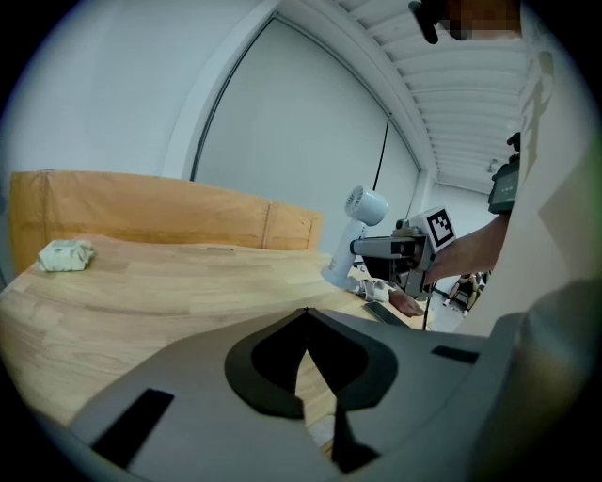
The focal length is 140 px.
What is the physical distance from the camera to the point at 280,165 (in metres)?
0.953

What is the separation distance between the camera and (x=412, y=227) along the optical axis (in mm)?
210

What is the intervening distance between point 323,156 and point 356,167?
1.615 ft

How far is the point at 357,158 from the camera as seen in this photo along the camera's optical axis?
4.462 feet

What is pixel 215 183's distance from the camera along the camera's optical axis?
0.759 m

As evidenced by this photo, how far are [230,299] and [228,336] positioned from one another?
125 millimetres

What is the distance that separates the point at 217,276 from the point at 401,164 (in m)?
2.816

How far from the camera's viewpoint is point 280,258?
0.697 m

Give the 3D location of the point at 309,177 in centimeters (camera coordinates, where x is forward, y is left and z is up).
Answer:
(112.0, -5.1, 52.0)

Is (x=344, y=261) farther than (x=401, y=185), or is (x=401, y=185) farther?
(x=401, y=185)

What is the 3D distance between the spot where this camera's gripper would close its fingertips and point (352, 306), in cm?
39.2

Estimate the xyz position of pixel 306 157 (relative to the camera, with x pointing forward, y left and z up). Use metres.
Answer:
(1.042, -0.019, 0.659)

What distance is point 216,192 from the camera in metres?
0.561

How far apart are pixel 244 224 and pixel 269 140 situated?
2.064ft

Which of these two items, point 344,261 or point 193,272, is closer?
point 344,261

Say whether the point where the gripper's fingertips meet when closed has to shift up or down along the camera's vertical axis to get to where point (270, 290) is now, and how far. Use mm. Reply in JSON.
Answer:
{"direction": "down", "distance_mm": 101}

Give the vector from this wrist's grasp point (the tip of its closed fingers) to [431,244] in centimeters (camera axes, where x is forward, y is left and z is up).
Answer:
(6.5, -18.8, 4.7)

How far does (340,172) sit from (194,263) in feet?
4.474

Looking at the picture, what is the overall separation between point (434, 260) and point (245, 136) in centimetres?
107.3

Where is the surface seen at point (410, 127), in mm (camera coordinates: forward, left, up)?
(1515, -1629, 1720)

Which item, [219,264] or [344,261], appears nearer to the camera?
[344,261]

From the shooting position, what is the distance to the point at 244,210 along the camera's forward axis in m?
0.661

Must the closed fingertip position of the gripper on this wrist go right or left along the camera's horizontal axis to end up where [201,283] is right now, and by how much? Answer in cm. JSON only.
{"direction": "left", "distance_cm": 29.2}

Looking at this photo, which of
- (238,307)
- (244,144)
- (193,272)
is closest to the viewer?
(238,307)

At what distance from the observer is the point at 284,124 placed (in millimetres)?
854

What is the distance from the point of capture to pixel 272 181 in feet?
3.147

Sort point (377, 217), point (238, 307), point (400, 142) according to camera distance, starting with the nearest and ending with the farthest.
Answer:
point (377, 217) → point (238, 307) → point (400, 142)
